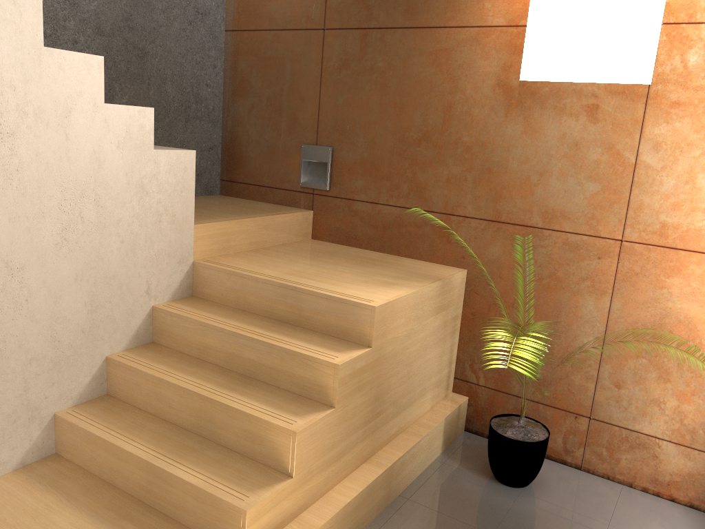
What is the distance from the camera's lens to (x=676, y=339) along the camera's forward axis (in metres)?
2.83

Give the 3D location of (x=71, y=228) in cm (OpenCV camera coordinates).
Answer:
(-112, -14, 244)

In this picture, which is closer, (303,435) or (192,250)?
(303,435)

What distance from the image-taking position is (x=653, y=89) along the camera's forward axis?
274 centimetres

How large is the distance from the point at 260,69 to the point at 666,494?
329cm

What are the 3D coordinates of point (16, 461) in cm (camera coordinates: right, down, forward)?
(-133, 78, 241)

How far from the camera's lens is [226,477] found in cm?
217

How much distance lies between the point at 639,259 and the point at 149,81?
283 cm

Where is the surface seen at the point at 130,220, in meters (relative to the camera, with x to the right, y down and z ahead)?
(-0.97, -0.19, 2.67)

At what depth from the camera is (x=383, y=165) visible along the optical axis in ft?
11.5

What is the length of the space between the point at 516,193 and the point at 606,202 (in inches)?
17.2

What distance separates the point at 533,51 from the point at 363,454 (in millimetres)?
2176

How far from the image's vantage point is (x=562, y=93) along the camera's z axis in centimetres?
294

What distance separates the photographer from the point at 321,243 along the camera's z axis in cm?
374

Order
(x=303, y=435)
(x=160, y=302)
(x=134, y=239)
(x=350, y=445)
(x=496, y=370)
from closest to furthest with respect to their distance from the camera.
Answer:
(x=303, y=435) < (x=350, y=445) < (x=134, y=239) < (x=160, y=302) < (x=496, y=370)

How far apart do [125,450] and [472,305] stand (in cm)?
190

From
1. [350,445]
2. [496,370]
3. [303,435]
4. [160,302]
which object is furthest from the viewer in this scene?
[496,370]

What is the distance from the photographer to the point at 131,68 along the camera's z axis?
3.46 m

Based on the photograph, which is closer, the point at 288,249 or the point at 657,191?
the point at 657,191

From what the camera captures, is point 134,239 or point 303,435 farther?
point 134,239

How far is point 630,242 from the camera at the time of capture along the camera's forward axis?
9.44 ft

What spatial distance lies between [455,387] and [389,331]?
3.34 ft

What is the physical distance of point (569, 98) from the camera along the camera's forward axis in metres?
2.93
